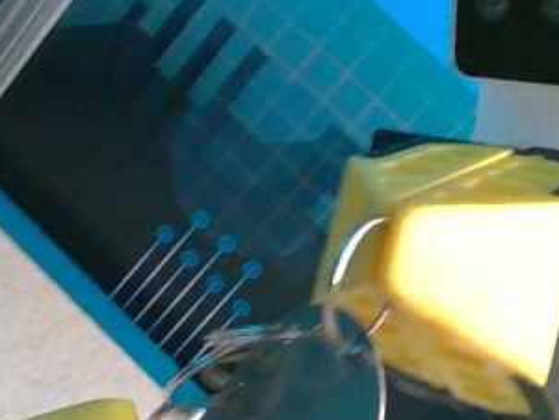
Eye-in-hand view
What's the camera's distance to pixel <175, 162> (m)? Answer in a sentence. The depth is 0.747 meters.
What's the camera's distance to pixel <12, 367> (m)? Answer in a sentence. The depth is 0.611 meters.
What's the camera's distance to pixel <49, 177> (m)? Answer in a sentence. The depth is 0.791 meters.
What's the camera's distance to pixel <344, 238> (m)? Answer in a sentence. The depth is 0.124 meters.
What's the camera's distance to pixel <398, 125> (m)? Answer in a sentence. The depth is 0.676 meters.
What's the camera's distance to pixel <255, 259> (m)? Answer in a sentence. The depth is 0.739 meters.
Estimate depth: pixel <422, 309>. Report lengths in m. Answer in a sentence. It's 0.119 meters away.
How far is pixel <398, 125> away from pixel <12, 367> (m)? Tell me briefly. Just about 0.394 meters.
